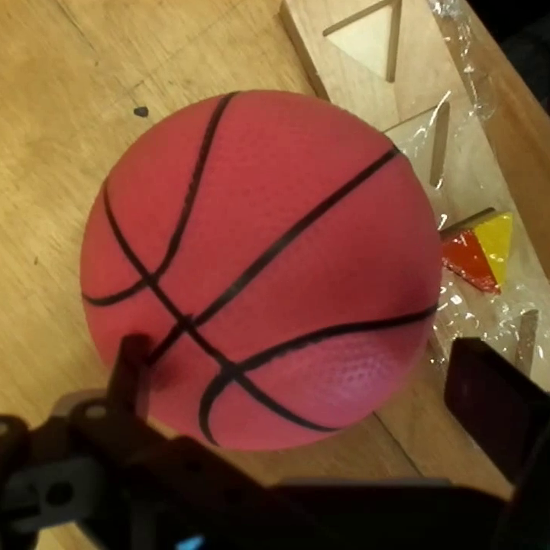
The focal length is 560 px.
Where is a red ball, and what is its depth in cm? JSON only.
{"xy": [262, 250], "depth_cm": 14.5}
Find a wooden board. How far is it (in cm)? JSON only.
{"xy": [377, 62], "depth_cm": 23.3}
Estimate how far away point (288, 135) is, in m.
0.151
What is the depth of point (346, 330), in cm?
14.9
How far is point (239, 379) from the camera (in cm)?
15.1
